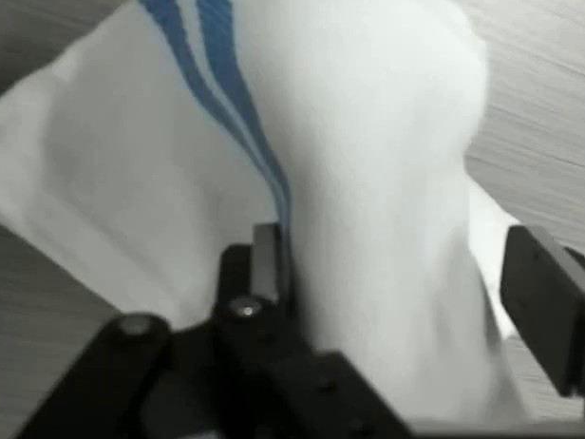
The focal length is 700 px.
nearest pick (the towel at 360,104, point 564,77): The towel at 360,104
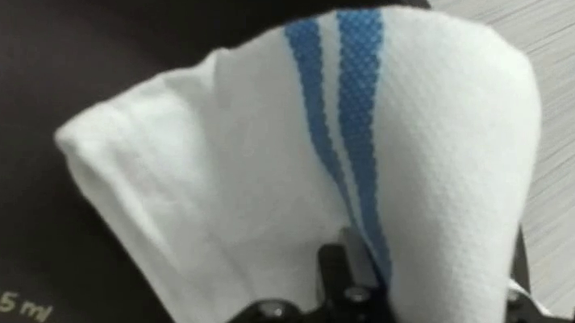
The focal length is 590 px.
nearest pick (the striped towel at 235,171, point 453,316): Point 453,316
